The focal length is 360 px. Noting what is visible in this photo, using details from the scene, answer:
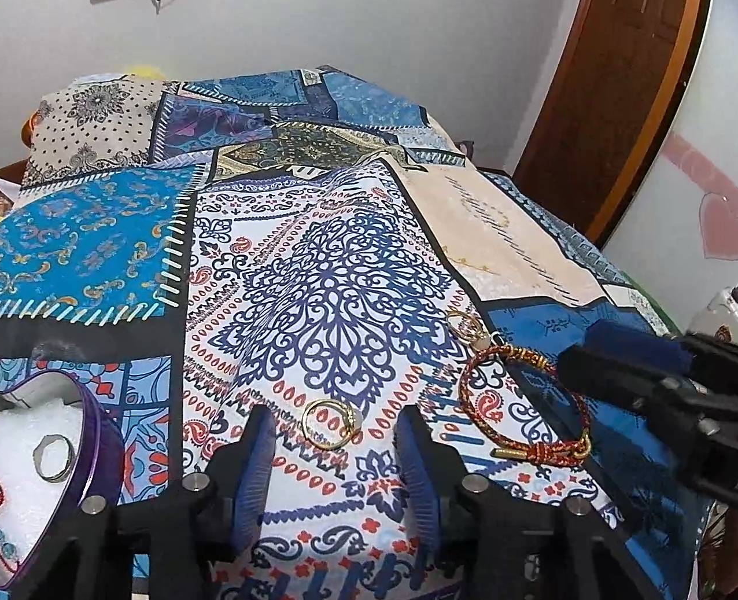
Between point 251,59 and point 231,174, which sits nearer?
point 231,174

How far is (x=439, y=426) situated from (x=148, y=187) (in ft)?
1.103

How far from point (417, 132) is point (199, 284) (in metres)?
0.575

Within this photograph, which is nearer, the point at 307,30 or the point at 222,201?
the point at 222,201

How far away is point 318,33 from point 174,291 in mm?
1419

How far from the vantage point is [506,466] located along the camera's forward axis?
112 millimetres

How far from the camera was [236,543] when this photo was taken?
0.198 feet

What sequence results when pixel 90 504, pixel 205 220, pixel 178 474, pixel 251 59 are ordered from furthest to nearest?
pixel 251 59, pixel 205 220, pixel 178 474, pixel 90 504

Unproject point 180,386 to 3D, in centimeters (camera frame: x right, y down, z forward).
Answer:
(-9.2, 4.2, 15.3)

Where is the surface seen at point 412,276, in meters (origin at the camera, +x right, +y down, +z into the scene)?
(0.023, -0.013, 0.185)

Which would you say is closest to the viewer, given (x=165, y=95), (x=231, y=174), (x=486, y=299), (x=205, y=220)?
(x=486, y=299)

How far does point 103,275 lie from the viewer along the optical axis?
186 mm

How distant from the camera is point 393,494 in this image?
0.333 feet

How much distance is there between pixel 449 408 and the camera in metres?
0.135

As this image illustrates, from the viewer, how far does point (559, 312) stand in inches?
7.69

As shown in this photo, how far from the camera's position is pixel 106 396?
13.7 cm

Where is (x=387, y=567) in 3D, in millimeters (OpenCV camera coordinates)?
(7, 74, 79)

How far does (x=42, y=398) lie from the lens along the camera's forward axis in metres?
0.103

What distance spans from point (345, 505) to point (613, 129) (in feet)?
6.558

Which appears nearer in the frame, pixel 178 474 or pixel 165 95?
pixel 178 474

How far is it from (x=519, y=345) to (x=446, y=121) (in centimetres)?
186.4

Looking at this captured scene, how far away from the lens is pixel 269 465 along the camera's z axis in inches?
3.94

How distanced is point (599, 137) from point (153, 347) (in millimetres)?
2030
